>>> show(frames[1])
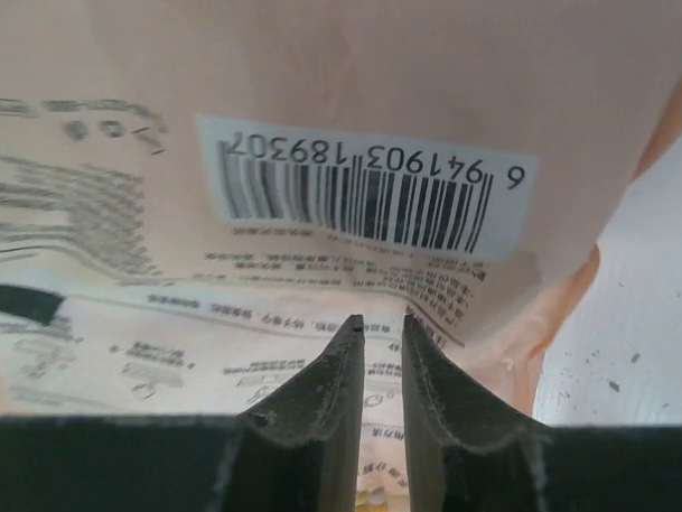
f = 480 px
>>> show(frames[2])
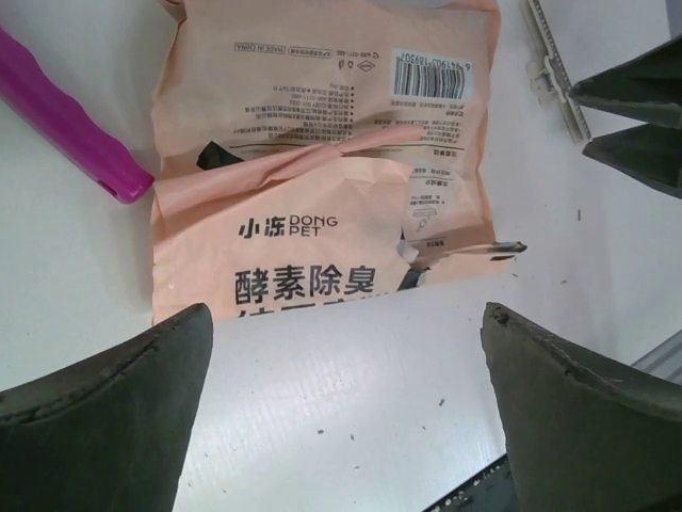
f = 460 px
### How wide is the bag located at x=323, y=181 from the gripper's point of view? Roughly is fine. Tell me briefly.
Edge to edge, the bag located at x=323, y=181 spans 0.10 meters.

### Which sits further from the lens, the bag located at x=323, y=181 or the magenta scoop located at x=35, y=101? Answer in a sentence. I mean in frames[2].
Of the pair the magenta scoop located at x=35, y=101 and the bag located at x=323, y=181, the one farther out is the bag.

